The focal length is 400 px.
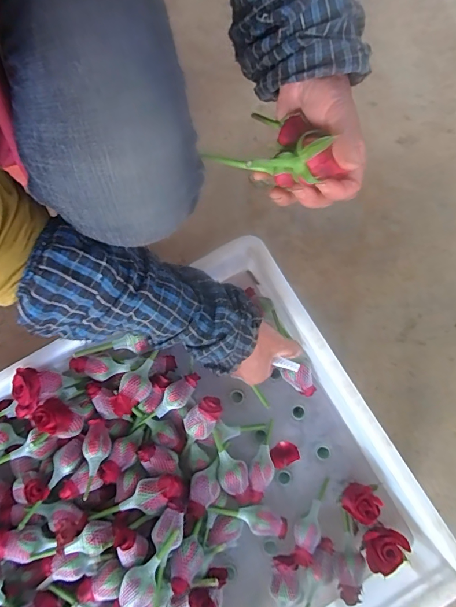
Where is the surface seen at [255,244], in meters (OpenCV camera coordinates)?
(0.033, -0.070, 0.479)

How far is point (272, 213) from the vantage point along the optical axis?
25.83 inches

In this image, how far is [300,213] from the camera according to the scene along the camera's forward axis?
648 millimetres

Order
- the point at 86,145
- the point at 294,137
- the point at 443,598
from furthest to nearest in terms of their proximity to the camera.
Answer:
the point at 443,598, the point at 294,137, the point at 86,145

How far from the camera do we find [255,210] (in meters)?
0.662

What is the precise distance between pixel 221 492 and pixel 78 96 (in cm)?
42.2

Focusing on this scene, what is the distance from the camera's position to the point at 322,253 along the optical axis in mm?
654

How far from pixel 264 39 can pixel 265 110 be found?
0.413 meters

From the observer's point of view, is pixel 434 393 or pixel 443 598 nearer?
pixel 443 598

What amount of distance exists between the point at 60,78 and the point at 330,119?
0.195 metres

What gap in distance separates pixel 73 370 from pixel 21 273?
235mm

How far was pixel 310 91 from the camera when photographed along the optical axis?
0.323 meters

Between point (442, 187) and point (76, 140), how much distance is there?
62.3cm

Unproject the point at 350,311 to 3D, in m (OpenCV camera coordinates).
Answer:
(0.192, 0.013, 0.635)

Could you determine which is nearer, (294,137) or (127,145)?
(127,145)

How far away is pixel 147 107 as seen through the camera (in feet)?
0.754

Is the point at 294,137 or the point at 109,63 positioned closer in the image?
the point at 109,63

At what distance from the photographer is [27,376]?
1.407 feet

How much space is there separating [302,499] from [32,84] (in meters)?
0.493

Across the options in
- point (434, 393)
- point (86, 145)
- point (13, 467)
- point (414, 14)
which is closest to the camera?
point (86, 145)

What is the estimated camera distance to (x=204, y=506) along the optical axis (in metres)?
0.448

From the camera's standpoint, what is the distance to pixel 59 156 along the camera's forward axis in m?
0.228

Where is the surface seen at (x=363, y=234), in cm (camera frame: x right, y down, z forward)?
(22.3, -11.3, 66.4)
